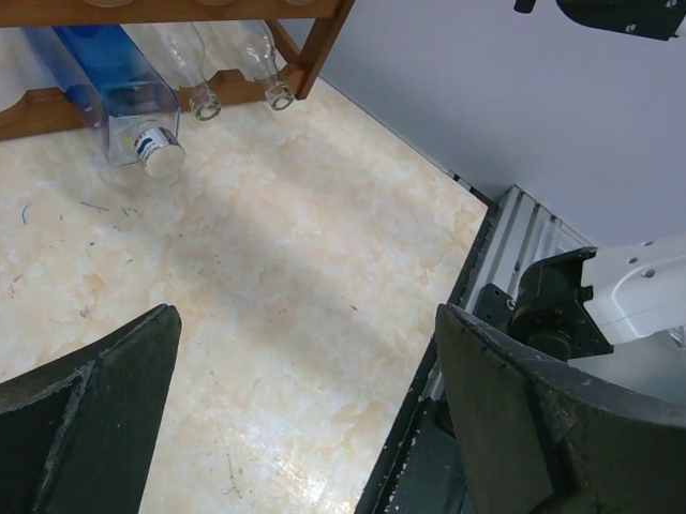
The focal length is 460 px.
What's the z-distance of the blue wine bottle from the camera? about 14.3 in
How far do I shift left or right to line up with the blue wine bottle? left: 6.0 in
